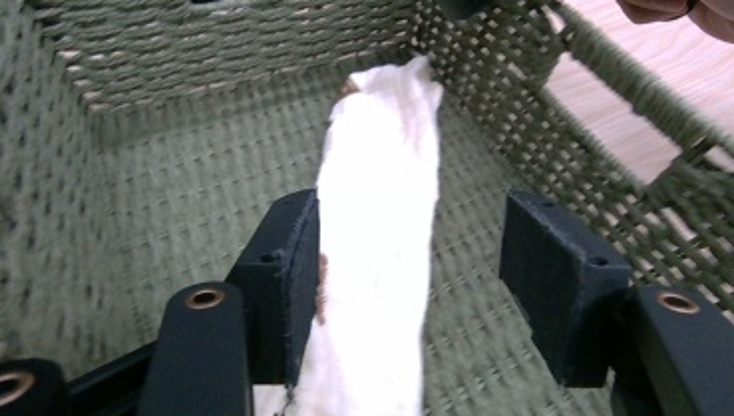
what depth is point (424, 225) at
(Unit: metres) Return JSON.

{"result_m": 0.257}

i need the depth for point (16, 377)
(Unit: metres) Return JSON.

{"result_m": 0.056}

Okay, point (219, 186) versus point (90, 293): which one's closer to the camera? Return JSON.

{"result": "point (90, 293)"}

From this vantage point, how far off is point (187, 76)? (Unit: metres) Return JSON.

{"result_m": 0.313}

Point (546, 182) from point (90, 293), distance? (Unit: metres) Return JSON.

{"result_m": 0.256}

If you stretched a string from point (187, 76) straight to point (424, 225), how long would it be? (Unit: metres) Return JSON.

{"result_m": 0.203}

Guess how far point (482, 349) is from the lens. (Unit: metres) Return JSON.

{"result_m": 0.235}

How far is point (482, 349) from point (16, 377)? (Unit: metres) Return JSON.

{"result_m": 0.216}

